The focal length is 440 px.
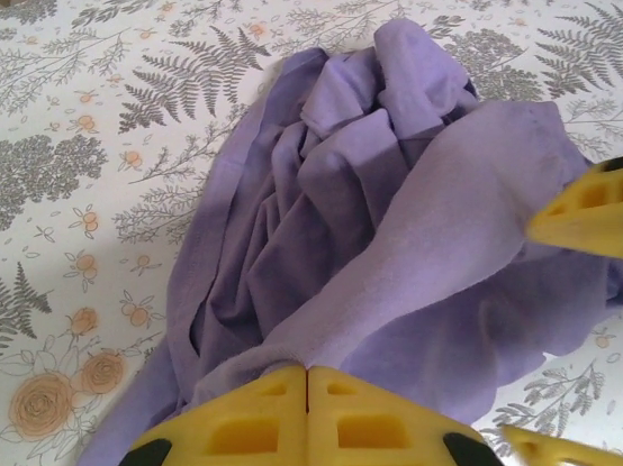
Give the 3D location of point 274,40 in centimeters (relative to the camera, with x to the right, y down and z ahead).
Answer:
(-3.5, -18.6, 41.9)

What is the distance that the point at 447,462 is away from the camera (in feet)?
0.191

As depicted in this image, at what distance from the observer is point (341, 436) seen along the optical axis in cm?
7.2

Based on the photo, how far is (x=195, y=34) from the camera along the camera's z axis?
418 millimetres

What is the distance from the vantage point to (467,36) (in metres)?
0.433

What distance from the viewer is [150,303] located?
12.22 inches

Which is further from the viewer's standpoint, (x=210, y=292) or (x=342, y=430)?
(x=210, y=292)

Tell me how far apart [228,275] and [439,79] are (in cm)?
20.9

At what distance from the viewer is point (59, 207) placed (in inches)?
13.26

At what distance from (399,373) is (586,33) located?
16.24 inches

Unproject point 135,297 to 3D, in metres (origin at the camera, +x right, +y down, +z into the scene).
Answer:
(-0.127, 0.046, 0.312)

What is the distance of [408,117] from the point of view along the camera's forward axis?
0.282 meters

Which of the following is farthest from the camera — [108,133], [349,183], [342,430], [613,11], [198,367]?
[613,11]

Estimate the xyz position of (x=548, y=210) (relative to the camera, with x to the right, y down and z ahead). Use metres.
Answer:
(0.101, -0.010, 0.189)

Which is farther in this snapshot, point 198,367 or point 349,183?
point 349,183

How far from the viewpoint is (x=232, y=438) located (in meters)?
0.072

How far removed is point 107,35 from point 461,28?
0.349 m

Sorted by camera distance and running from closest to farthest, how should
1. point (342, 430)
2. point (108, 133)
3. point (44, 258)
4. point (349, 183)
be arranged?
point (342, 430) → point (349, 183) → point (44, 258) → point (108, 133)

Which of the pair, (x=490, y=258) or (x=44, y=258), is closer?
(x=490, y=258)

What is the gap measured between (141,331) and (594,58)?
0.479 meters

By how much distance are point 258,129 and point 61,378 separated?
23.2 centimetres

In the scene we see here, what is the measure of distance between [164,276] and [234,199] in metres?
0.079

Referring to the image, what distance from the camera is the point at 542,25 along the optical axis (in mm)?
445
